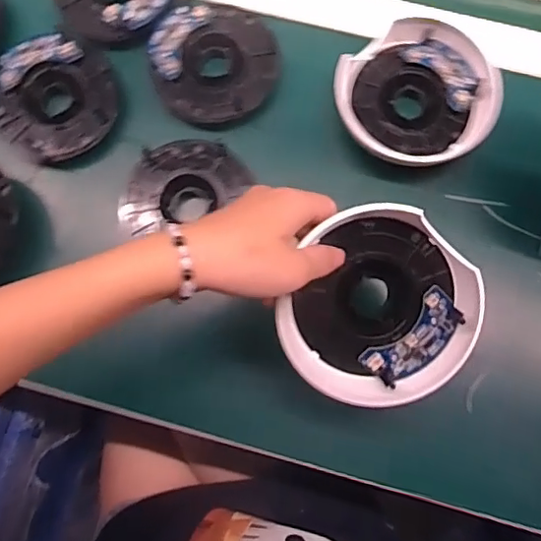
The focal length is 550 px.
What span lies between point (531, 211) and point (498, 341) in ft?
0.345

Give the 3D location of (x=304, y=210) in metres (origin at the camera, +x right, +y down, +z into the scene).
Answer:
(0.019, -0.033, 0.311)

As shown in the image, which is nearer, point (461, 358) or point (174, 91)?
point (461, 358)

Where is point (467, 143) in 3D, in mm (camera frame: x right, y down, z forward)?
(151, -97, 423)

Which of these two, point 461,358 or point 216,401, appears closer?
point 461,358

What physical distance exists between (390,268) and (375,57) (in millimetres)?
203

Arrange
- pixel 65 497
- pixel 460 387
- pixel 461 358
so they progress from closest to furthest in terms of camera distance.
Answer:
pixel 461 358
pixel 460 387
pixel 65 497

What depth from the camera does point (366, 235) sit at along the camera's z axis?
340 mm

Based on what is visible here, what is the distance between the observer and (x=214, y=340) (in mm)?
454

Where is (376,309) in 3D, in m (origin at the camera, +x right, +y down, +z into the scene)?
(0.065, 0.024, 0.339)

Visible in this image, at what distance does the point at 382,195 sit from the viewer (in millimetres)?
443

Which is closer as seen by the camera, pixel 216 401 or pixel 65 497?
pixel 216 401

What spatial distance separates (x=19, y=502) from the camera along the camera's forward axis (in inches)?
24.50

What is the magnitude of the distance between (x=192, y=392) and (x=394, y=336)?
0.189 metres

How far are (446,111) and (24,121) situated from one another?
13.31 inches

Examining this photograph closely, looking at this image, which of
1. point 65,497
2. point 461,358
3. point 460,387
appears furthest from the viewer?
point 65,497

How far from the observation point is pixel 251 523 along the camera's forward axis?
0.382 m

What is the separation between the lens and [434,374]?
0.331 meters

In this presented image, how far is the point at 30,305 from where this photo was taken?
25.6cm

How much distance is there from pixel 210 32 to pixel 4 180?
200 mm

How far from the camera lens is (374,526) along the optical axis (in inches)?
21.02

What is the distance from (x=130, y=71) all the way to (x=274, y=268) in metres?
0.259

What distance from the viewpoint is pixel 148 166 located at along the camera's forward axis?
43.5 cm
